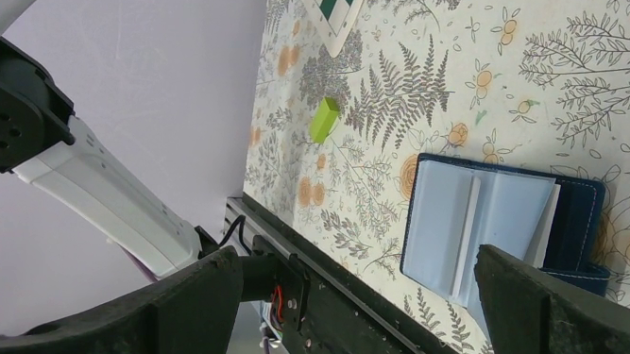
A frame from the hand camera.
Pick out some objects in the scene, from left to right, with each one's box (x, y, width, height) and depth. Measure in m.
- green block: [311, 97, 28, 46]; 0.459 m
- dark blue notebook cover: [418, 154, 191, 141]; 0.213 m

